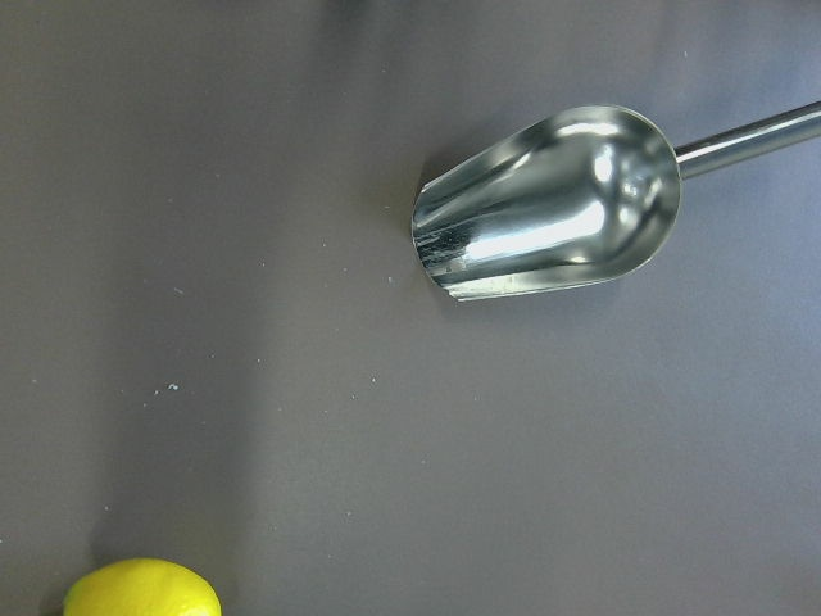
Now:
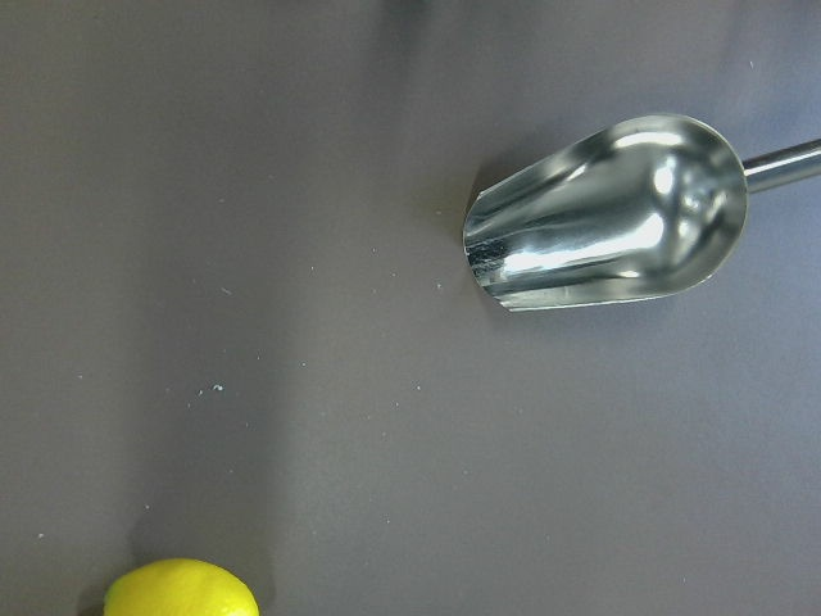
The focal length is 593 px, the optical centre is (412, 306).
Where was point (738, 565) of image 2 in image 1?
[693, 542]
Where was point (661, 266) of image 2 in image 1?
[603, 251]
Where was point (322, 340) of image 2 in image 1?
[276, 336]
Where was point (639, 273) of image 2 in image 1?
[583, 260]
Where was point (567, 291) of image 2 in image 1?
[514, 279]
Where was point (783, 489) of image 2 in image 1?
[733, 466]
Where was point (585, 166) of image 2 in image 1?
[529, 155]
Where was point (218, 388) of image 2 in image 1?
[174, 387]
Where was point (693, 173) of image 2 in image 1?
[630, 161]
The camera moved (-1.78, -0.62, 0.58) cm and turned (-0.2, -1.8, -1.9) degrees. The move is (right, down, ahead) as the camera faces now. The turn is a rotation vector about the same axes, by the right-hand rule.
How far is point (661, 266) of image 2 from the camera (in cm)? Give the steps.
Same point in image 1: (603, 251)
Lens distortion: small
With the camera's turn undone = (603, 251) rotated by (0.2, 1.8, 1.9) degrees = (626, 255)
Disparity in x = 626 − 661 = -35 px
Pixels from centre = 626 − 412 = 214 px
Depth = (focal length × move right − pixels from centre × move ahead) ÷ disparity = (593 × (-1.78) − 214 × 0.58) ÷ (-35) = (-1055.54 − 124.12) ÷ (-35) = -1179.66 ÷ (-35) = 33.7 cm
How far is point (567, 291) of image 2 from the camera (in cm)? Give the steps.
Same point in image 1: (514, 279)
Lens distortion: small
With the camera's turn undone = (514, 279) rotated by (0.2, 1.8, 1.9) degrees = (534, 280)
Disparity in x = 534 − 567 = -33 px
Pixels from centre = 534 − 412 = 122 px
Depth = (focal length × move right − pixels from centre × move ahead) ÷ disparity = (593 × (-1.78) − 122 × 0.58) ÷ (-33) = (-1055.54 − 70.76) ÷ (-33) = -1126.3 ÷ (-33) = 34.1 cm
